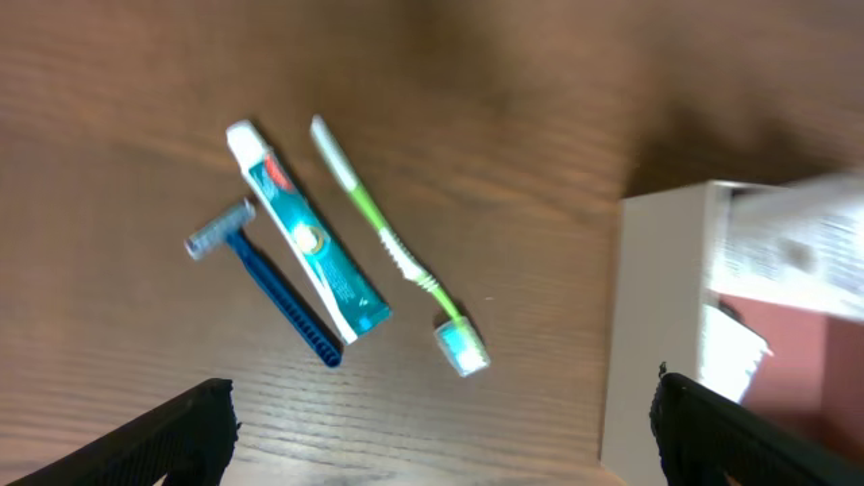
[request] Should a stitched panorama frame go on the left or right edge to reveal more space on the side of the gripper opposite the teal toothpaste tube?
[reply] right
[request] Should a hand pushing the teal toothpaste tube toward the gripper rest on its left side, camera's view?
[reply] yes
